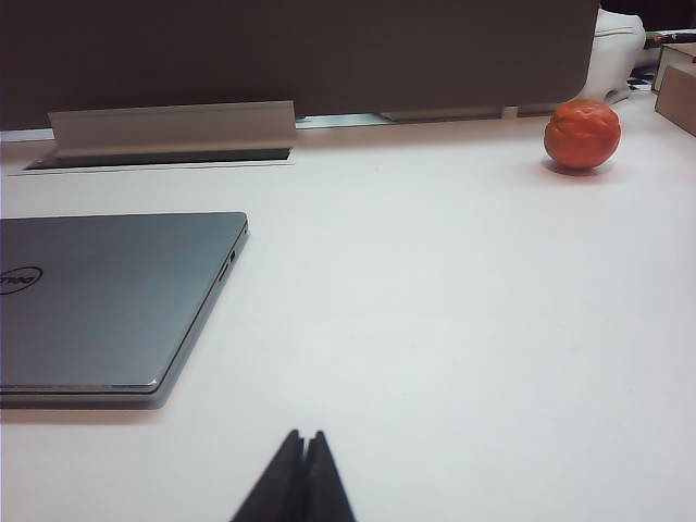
pixel (113, 230) or pixel (106, 375) farther away: pixel (113, 230)
pixel (609, 77)–pixel (309, 312) distance: 647 mm
estimated depth of pixel (273, 109): 712 mm
pixel (609, 77) range from camera: 750 mm
